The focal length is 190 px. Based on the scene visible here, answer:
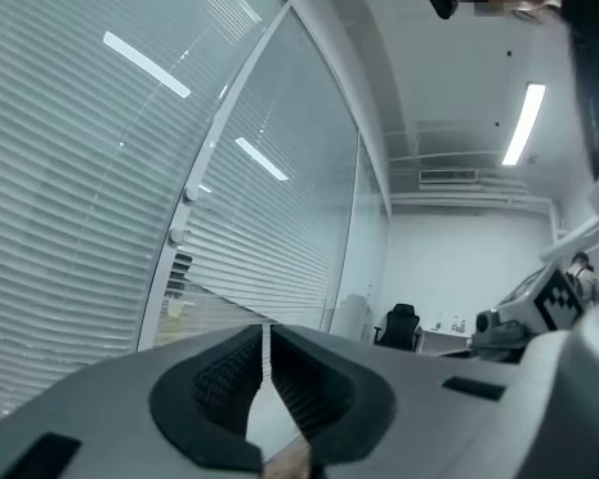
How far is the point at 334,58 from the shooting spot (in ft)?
3.512

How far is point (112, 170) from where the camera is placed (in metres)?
0.251

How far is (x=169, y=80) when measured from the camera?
308 millimetres

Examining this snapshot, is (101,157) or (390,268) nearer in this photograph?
(101,157)

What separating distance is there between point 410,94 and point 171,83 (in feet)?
8.935

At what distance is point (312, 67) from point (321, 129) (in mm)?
381

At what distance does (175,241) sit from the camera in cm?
35.6

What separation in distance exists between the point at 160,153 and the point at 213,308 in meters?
0.410

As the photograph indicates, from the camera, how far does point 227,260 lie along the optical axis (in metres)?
0.511

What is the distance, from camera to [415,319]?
280.1cm

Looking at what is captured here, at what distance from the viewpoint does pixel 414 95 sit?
1.935 metres

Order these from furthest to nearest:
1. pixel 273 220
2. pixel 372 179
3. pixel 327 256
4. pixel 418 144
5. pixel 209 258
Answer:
pixel 418 144 → pixel 372 179 → pixel 327 256 → pixel 273 220 → pixel 209 258

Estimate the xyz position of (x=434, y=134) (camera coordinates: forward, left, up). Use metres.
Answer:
(2.422, -2.047, 1.487)

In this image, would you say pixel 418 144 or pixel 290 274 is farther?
pixel 418 144

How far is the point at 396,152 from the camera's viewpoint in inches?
119.72

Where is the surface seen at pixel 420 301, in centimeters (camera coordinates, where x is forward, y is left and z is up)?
(293.7, -197.5, -101.3)

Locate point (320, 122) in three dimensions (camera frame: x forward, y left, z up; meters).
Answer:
(0.949, -0.127, 0.621)

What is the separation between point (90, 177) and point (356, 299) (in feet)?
6.105

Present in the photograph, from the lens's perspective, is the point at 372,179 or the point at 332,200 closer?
the point at 332,200

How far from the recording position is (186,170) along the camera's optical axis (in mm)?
388

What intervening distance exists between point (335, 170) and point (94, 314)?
3.991ft

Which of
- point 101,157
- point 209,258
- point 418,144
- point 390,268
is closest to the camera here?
point 101,157

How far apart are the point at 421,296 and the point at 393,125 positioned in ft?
8.803
